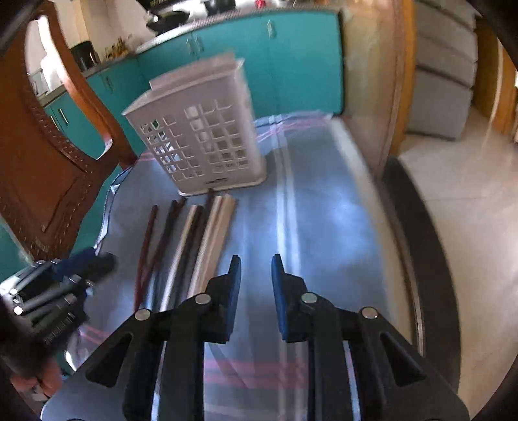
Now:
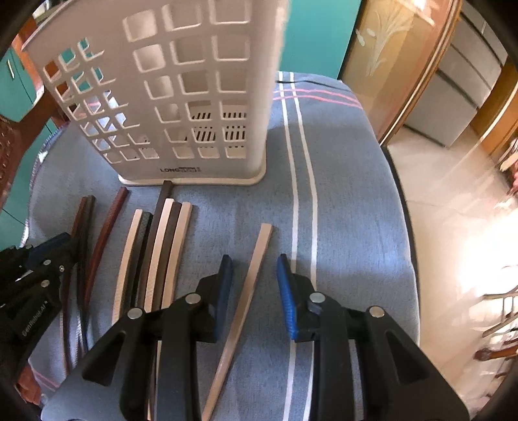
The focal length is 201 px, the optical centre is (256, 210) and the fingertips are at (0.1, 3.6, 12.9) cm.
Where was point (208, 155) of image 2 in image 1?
[230, 169]
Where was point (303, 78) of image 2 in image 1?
[287, 116]
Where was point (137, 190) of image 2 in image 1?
[192, 198]
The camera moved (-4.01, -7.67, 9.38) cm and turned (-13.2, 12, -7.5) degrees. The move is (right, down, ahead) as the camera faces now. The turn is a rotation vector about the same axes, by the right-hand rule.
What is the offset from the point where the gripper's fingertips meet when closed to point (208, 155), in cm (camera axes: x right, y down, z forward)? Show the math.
Same point in image 1: (230, 169)
Lens distortion: small
With the camera's turn undone = (230, 169) rotated by (13.2, -12, 7.5) degrees = (191, 107)
Shift in y = 107 − 155 = -48 px
Pixels from centre = 107 − 210 = -103 px
Depth = (focal length × move down − pixels from centre × move ahead) / shift = (201 × (-7.67) − (-103) × 9.38) / (-48) = (-1541.67 − (-966.14)) / (-48) = -575.53 / (-48) = 12.0 cm
Right of the camera ≈ -3.0 cm
Down from the camera ≈ -3.4 cm
Offset = (right, down, depth) − fingertips = (-3.0, -3.4, 12.0) − (0.1, 3.6, 12.9) = (-3.1, -7.0, -0.9) cm
Between the fingers? no
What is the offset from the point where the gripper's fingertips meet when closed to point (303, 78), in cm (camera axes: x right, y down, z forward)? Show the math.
Same point in image 1: (287, 116)
Lens distortion: too large to triangulate
Depth by eye ≈ 19.7 cm
Right of the camera ≈ 5.6 cm
Down from the camera ≈ -15.8 cm
Offset = (right, down, depth) − fingertips = (5.6, -15.8, 19.7) − (0.1, 3.6, 12.9) = (5.5, -19.4, 6.8) cm
Between the fingers? no
